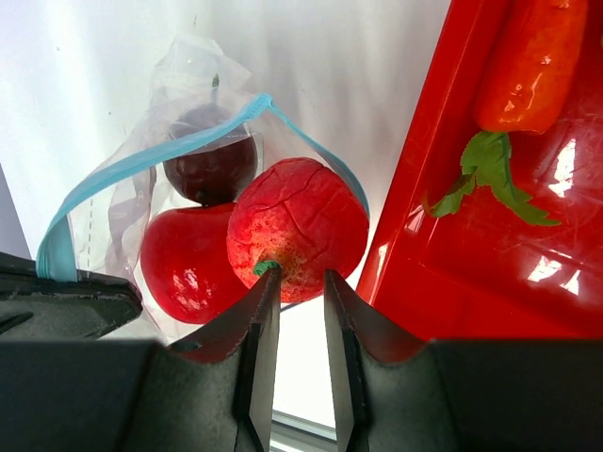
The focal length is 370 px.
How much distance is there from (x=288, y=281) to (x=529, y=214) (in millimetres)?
137

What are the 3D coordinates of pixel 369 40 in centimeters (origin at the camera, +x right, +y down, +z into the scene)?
(4.3, -12.8, 24.7)

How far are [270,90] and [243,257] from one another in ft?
0.62

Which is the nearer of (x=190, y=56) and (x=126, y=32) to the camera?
(x=190, y=56)

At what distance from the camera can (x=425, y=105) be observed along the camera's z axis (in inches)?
6.65

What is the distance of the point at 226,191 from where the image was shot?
0.21m

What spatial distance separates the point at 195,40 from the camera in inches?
12.44

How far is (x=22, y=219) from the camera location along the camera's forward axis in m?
0.59

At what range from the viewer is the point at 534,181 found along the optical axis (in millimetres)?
217

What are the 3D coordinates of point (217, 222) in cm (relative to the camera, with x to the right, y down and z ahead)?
(-4.5, -0.4, 19.0)

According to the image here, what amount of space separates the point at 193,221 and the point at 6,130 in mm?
532

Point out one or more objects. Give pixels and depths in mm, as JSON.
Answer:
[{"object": "glossy red tomato", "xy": [184, 260], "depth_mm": 179}, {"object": "cracked round red toy fruit", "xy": [299, 221], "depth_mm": 144}, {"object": "red tray", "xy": [443, 236], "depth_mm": 254}, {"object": "dark purple round toy fruit", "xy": [208, 168], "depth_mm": 207}]

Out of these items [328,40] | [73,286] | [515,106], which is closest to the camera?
[73,286]

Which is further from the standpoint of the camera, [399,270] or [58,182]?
[58,182]

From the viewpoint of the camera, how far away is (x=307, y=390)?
1.199 feet

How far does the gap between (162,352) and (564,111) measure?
239 mm

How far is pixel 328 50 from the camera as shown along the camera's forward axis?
262mm

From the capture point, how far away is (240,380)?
0.07 m
